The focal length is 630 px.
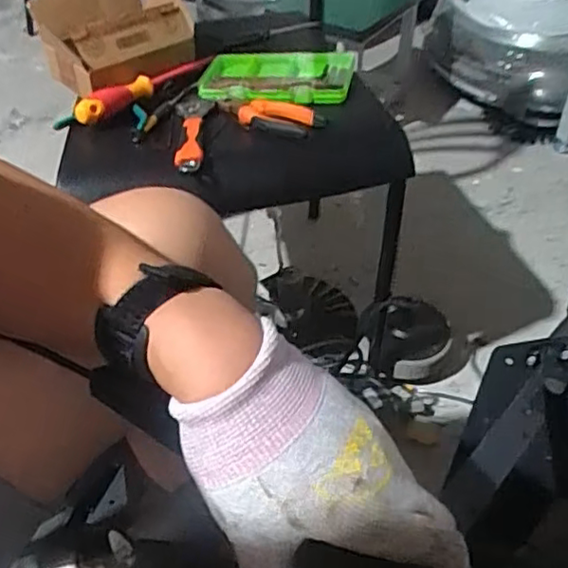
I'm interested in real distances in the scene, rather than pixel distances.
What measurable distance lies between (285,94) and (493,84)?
1.06m

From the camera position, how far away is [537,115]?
1.58 m

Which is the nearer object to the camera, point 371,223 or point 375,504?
point 375,504

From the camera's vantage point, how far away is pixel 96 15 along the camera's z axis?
832 millimetres

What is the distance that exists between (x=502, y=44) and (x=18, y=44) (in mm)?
1480

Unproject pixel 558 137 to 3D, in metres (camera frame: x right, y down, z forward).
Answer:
(0.640, -0.341, 1.515)

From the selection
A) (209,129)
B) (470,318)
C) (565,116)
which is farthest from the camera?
(565,116)

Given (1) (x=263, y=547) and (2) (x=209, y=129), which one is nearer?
(1) (x=263, y=547)

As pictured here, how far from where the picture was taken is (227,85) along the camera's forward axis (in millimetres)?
801

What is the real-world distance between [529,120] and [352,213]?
0.53 metres

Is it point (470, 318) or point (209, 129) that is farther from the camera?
point (470, 318)

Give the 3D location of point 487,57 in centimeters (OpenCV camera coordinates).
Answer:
(50.2, -56.1, 159.1)

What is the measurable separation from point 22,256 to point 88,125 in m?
0.40

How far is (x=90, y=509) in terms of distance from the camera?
753 mm

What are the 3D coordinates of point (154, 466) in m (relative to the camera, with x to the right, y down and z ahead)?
(-0.117, 0.164, 0.563)

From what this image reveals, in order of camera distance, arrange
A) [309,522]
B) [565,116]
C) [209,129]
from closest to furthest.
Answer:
[309,522] < [209,129] < [565,116]

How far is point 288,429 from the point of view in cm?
27.6

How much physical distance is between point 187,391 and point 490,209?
3.998ft

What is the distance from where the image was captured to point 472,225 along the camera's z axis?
132.4 centimetres

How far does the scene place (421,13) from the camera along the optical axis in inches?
86.39

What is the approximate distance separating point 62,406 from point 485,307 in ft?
3.15

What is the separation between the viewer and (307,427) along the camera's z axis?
0.914ft

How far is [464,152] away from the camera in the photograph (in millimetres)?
1590
